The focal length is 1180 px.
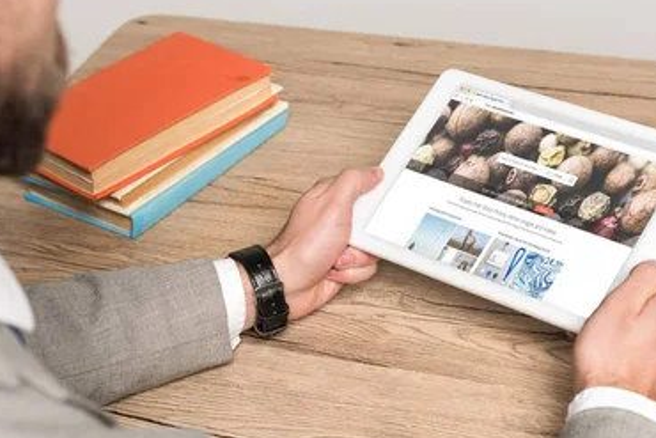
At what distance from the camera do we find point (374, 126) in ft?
5.07

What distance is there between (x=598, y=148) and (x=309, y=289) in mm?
355

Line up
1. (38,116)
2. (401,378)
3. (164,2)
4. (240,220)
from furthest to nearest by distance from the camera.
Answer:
(164,2) → (240,220) → (401,378) → (38,116)

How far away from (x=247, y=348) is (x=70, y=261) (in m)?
0.26

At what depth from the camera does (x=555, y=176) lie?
50.6 inches

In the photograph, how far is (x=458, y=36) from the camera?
3242 millimetres

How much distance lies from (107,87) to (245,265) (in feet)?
1.19

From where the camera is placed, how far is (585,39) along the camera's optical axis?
3.18 metres

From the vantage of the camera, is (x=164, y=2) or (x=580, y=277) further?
(x=164, y=2)

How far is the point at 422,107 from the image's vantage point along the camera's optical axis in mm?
1387

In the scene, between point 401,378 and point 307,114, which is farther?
point 307,114

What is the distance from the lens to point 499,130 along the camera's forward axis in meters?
1.35

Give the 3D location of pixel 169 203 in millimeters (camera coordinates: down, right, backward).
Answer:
(-19, -192, -1428)

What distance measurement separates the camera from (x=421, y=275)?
1.33m

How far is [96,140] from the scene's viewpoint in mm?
1392

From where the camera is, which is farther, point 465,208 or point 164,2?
point 164,2

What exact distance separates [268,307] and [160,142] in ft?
0.96

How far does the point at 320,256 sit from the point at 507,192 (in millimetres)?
216

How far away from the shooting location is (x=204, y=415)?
3.82ft

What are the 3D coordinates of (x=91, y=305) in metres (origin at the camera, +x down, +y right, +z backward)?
(0.09, -0.25, -1.24)

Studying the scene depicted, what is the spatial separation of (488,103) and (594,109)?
0.72 ft

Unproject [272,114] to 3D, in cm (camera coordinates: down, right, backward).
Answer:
(-14, -7, -154)

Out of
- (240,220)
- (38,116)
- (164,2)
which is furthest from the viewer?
(164,2)
